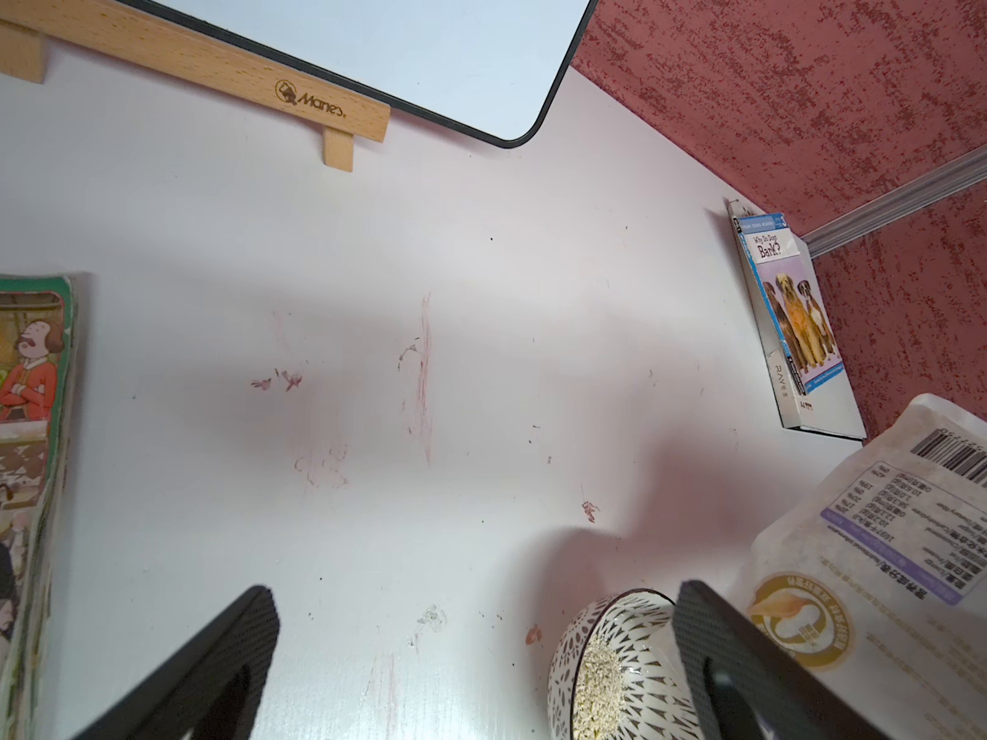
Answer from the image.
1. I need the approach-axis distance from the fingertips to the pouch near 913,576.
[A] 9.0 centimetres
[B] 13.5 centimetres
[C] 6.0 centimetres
C
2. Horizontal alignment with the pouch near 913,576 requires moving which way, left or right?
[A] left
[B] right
B
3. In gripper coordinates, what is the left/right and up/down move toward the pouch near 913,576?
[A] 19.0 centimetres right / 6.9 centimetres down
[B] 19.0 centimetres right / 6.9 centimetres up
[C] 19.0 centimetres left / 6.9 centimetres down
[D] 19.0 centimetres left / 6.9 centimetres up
A
